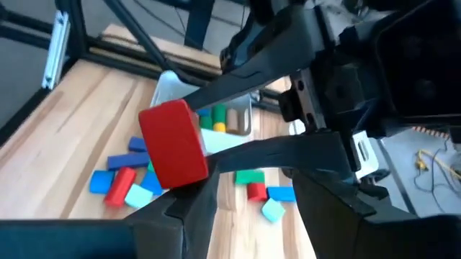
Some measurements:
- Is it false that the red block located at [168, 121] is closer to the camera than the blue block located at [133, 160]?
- no
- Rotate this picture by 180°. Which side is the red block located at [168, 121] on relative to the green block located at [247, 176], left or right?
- right
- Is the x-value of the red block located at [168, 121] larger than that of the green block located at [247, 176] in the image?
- no
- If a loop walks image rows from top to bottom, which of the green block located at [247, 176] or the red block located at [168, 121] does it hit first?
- the red block
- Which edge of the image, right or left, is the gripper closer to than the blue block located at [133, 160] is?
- right
